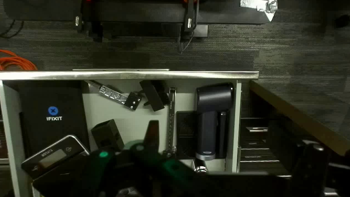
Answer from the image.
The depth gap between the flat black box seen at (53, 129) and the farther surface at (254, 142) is 0.340 metres.
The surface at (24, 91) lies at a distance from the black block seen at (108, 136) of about 0.203 metres.
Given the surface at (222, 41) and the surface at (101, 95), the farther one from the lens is the surface at (222, 41).
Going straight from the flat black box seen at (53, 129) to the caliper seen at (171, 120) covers 0.273 metres.
